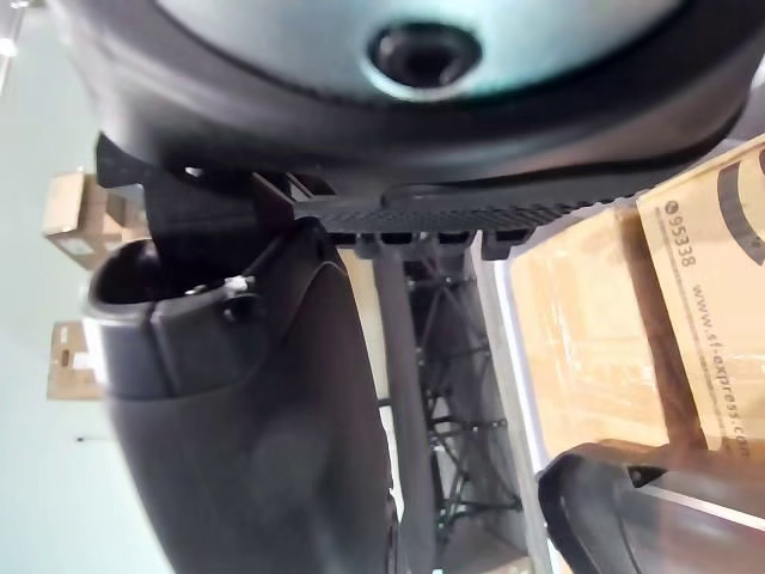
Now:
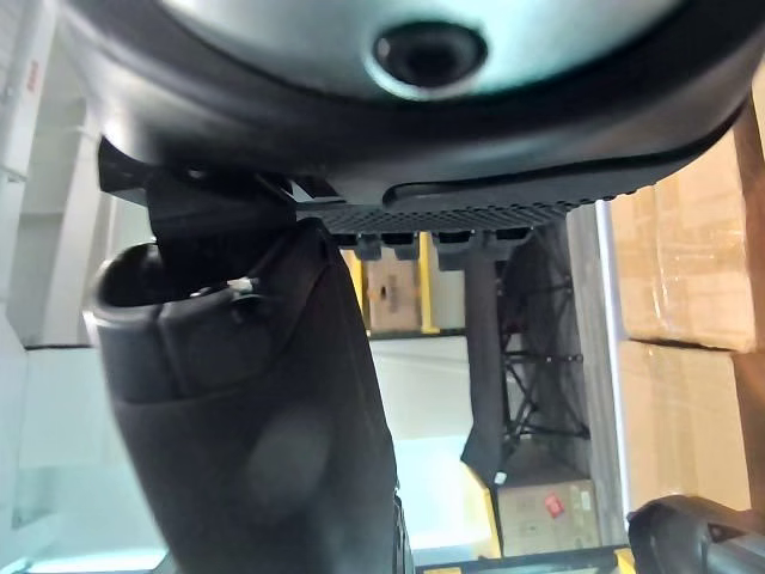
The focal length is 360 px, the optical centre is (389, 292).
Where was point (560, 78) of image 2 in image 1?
on the gripper
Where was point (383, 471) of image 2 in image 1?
on the gripper
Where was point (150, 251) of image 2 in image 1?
on the gripper
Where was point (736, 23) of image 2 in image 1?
on the gripper
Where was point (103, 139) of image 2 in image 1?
on the gripper
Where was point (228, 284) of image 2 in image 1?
on the gripper
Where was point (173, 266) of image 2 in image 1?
on the gripper
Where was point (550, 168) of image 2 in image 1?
on the gripper
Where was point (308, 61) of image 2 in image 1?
moved
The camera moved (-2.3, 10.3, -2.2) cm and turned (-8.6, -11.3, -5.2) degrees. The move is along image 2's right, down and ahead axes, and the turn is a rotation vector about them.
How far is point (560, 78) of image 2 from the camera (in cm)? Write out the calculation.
Match in image 1: it moves with the camera, so can't triangulate
Estimated depth ≈ 4.9 cm
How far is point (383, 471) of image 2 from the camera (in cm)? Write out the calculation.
Match in image 1: it moves with the camera, so can't triangulate
Estimated depth ≈ 8.1 cm
